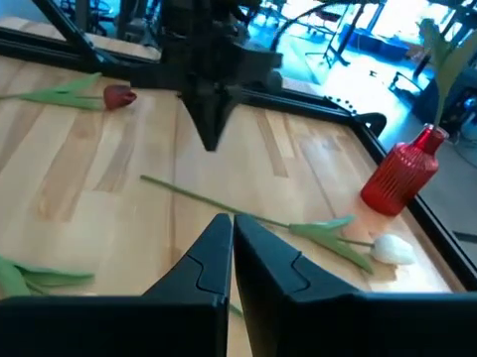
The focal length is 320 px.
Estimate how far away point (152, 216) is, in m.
0.35
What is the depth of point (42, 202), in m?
0.32
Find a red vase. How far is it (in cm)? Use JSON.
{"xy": [409, 167], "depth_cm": 40.0}
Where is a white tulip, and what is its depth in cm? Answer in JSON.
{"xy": [392, 249], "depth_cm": 35.9}
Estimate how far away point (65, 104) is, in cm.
46.3
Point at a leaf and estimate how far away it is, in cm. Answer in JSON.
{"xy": [312, 232], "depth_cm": 37.5}
